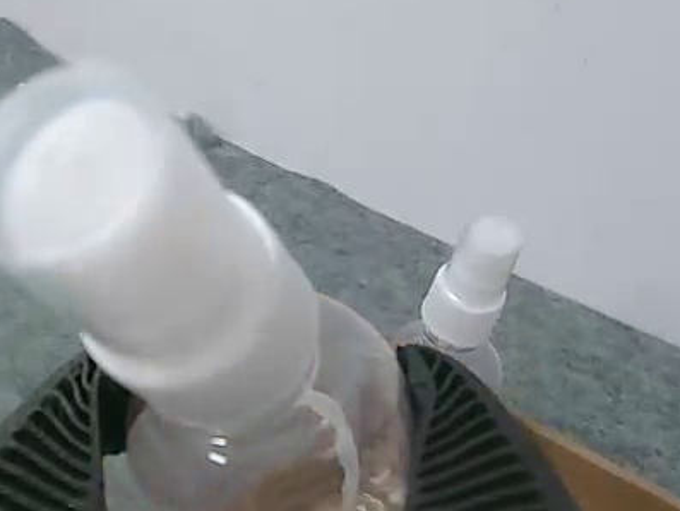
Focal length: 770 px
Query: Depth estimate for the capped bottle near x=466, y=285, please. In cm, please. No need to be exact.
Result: ~24 cm
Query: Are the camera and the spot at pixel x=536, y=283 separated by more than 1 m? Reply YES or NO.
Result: NO
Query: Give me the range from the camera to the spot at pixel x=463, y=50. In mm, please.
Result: ~418 mm
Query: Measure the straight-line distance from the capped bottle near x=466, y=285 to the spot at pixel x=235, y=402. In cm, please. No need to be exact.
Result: ~15 cm
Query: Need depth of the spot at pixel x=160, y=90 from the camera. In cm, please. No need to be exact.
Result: ~56 cm
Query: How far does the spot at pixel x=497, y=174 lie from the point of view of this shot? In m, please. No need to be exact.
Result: ~0.44 m
